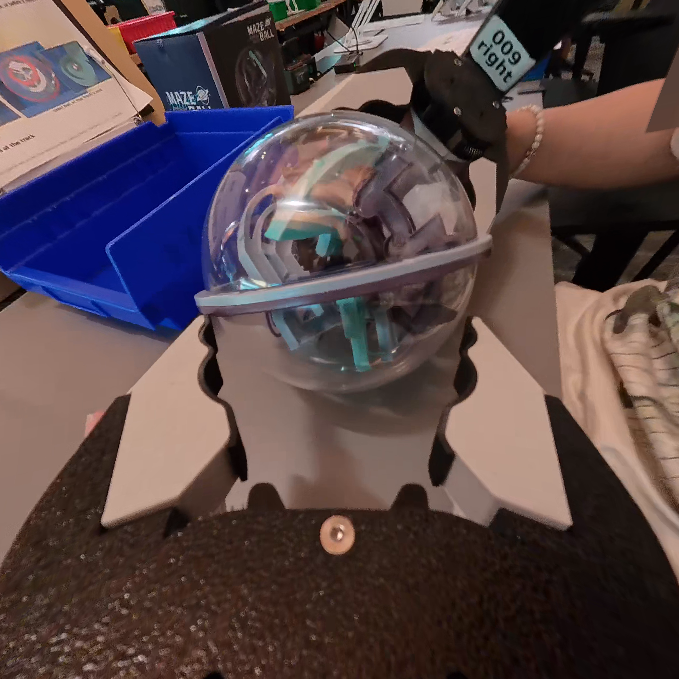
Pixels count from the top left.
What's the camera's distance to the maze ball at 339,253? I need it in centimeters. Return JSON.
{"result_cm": 11.7}
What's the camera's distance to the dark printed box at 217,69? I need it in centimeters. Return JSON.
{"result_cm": 44.0}
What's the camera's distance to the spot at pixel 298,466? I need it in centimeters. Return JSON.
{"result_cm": 18.9}
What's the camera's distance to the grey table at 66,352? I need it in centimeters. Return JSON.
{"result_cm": 28.5}
